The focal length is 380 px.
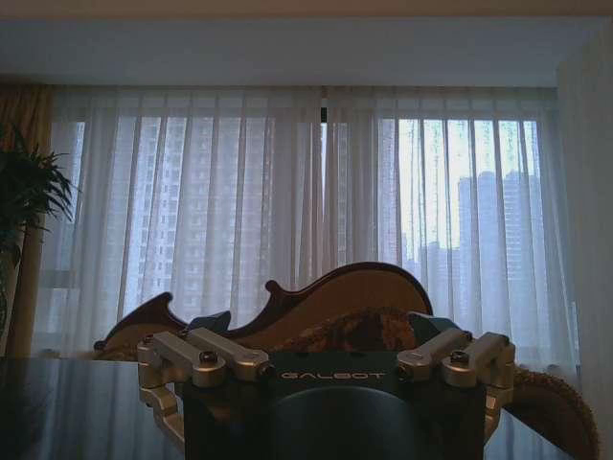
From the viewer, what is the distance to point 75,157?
274.3cm

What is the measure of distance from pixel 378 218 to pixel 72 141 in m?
2.32

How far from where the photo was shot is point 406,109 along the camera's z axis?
2729 mm

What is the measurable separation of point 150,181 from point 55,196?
0.63m

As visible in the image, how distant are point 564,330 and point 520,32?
6.125 feet

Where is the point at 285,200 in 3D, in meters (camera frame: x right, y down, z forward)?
(-0.114, -0.220, 2.637)

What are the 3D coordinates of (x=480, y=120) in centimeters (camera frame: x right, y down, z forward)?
(128.8, -80.9, 269.5)

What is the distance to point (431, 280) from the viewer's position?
2527 millimetres

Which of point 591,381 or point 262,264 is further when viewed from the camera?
point 262,264

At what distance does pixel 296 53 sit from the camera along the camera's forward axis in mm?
2149

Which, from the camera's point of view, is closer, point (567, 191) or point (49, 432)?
point (49, 432)

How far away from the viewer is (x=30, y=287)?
2514 mm

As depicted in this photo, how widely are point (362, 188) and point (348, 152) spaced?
27.9 cm

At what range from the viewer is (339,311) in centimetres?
184.3

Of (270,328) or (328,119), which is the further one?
(328,119)

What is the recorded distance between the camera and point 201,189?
2.66 m

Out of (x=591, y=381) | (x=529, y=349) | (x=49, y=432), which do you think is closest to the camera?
(x=49, y=432)

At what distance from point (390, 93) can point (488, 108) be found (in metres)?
0.72

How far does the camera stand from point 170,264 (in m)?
2.59

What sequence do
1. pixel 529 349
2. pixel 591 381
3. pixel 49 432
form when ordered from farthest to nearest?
1. pixel 529 349
2. pixel 591 381
3. pixel 49 432

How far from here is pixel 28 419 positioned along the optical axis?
15.81 inches

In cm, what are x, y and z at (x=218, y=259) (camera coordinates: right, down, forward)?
(-57.4, 18.7, 258.6)

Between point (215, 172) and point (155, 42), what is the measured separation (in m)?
0.90
